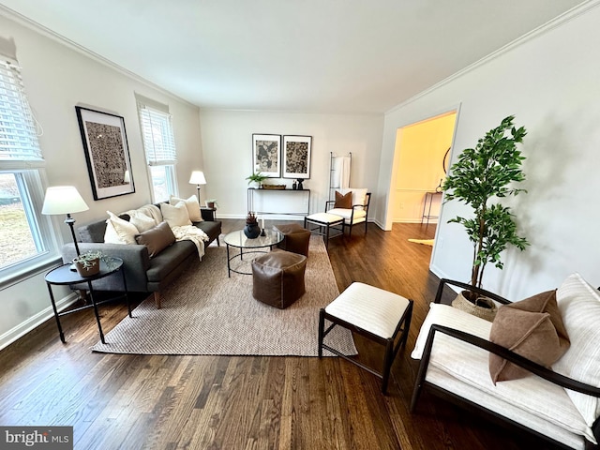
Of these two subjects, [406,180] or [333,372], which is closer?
[333,372]

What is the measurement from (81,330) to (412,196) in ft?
19.7

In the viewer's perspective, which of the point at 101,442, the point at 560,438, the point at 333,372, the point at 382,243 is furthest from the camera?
the point at 382,243

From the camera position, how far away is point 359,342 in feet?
6.59

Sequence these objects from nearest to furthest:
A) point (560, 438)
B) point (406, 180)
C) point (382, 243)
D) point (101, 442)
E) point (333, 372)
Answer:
point (560, 438) → point (101, 442) → point (333, 372) → point (382, 243) → point (406, 180)

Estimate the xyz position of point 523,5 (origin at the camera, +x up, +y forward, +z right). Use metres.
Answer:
(1.42, 1.56, 1.44)

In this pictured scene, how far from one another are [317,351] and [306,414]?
50 cm

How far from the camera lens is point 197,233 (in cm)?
323

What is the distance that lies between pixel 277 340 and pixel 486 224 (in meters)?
1.96

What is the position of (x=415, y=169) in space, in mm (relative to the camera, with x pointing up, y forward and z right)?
(1263, 5477, 2622)

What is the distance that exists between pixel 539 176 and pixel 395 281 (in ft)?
5.63

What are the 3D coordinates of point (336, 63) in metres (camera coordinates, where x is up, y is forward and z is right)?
(1.69, 2.53, 0.38)

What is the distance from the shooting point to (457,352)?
131 centimetres

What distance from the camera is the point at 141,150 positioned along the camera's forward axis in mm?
3410

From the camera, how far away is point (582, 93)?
63.1 inches

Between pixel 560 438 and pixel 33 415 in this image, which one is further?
pixel 33 415

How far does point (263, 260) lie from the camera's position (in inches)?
97.7

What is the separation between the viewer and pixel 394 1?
1527mm

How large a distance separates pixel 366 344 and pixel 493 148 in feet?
5.95

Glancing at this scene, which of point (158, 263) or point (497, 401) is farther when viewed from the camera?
point (158, 263)

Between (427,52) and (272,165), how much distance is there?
3.79m

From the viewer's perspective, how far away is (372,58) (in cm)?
239

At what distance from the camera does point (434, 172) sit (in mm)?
5504
